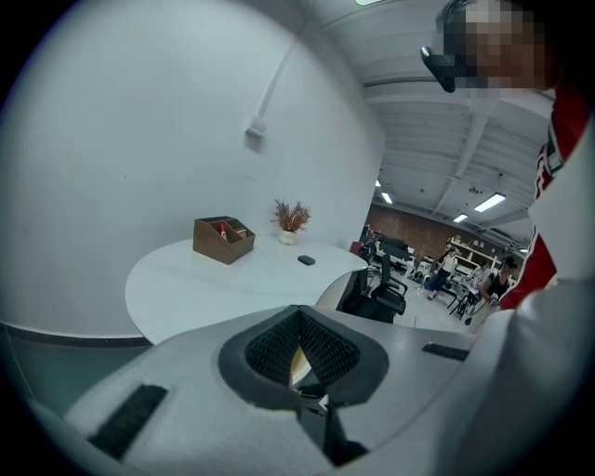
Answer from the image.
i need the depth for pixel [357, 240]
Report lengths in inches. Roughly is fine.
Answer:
86 inches
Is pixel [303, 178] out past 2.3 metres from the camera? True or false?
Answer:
false
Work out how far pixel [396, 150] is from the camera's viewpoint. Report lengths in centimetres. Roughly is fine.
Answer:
218 centimetres
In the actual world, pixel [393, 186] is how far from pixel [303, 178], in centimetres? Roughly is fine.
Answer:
452 centimetres
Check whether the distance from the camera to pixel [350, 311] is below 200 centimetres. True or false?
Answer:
true
